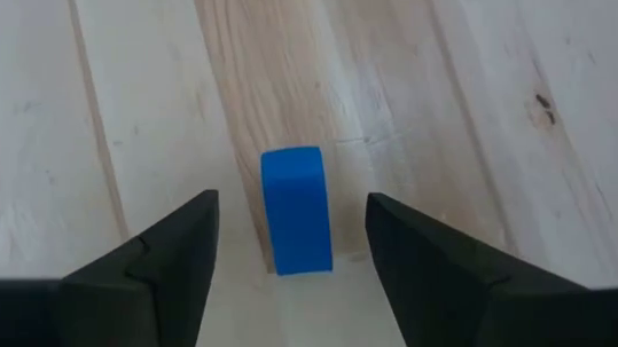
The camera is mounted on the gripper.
How far is the small blue block from my fingertips? Roughly is fine.
5 millimeters
